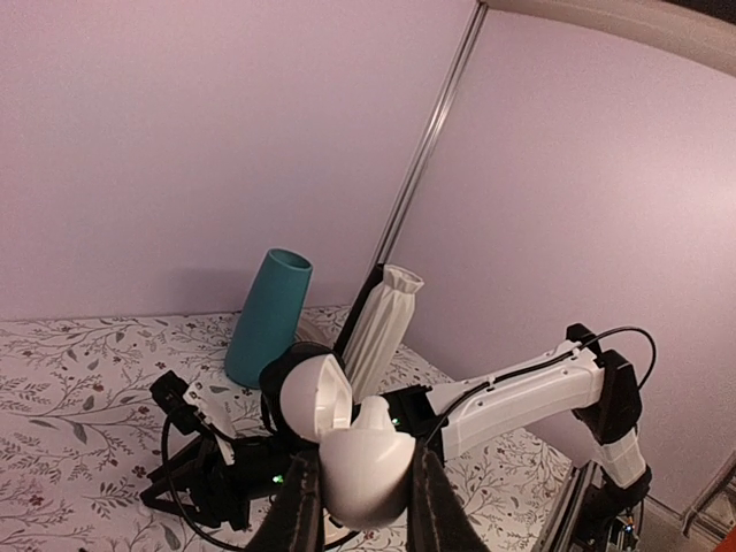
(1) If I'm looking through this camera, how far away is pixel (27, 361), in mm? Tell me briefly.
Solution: Relative to the camera, pixel (27, 361) sits at a depth of 395mm.
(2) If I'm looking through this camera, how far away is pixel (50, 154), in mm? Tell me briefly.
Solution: Relative to the camera, pixel (50, 154) sits at a depth of 411mm.
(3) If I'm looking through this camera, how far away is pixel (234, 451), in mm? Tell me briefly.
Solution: Relative to the camera, pixel (234, 451) sits at a depth of 311mm.
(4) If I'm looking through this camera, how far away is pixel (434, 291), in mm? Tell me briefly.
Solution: Relative to the camera, pixel (434, 291) sits at a depth of 992mm.
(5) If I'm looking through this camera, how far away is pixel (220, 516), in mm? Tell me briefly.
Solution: Relative to the camera, pixel (220, 516) sits at a depth of 285mm.
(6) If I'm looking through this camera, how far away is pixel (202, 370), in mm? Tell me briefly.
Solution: Relative to the camera, pixel (202, 370) sits at a depth of 575mm.
